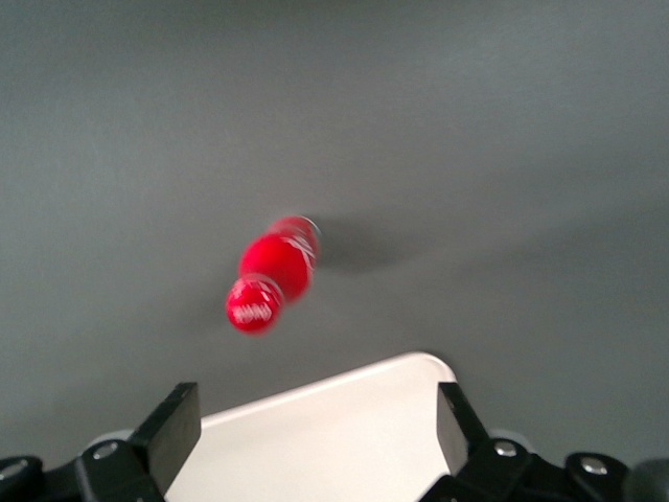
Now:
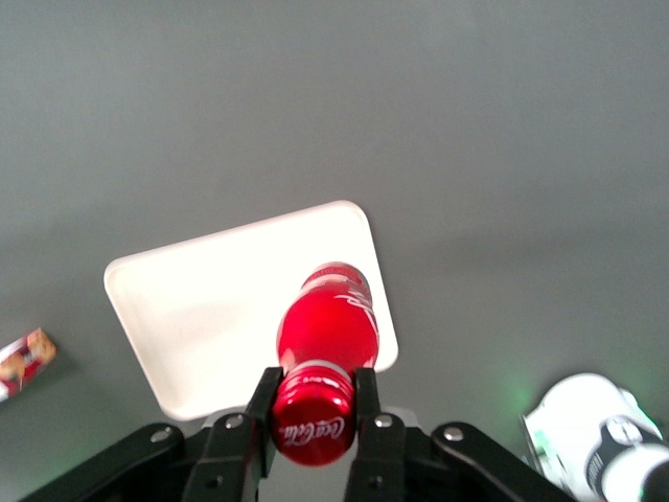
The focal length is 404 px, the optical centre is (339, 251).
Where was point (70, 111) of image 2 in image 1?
[63, 253]
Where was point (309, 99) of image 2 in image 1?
[354, 211]
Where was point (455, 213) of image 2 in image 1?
[555, 334]
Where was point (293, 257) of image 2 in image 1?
[346, 406]
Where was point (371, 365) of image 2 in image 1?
moved
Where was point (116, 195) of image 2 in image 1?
[123, 345]
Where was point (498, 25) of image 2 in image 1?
[598, 92]
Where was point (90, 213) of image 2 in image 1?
[94, 369]
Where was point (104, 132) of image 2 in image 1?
[103, 273]
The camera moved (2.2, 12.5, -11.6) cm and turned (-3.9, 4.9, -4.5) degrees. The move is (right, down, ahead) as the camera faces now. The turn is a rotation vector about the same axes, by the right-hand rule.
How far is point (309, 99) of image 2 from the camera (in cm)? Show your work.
In image 1: (354, 211)
Lens distortion: small
Without the rotation = (354, 211) rotated by (3.9, -4.9, 4.5) degrees = (324, 183)
Parallax in y = 183 - 99 = 84 px
Pixels from centre = 183 - 251 = -68 px
Depth = (focal length × move down - pixels from centre × move ahead) / parallax = (404 × 12.5 - (-68) × (-11.6)) / 84 = (5050 - 788.8) / 84 = 4261.2 / 84 = 50.7 cm
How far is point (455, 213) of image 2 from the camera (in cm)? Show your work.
In image 1: (555, 334)
Lens distortion: small
Without the rotation = (555, 334) rotated by (3.9, -4.9, 4.5) degrees = (504, 317)
Parallax in y = 317 - 213 = 104 px
Pixels from centre = 317 - 251 = 66 px
Depth = (focal length × move down - pixels from centre × move ahead) / parallax = (404 × 12.5 - 66 × (-11.6)) / 104 = (5050 - (-765.6)) / 104 = 5815.6 / 104 = 55.9 cm
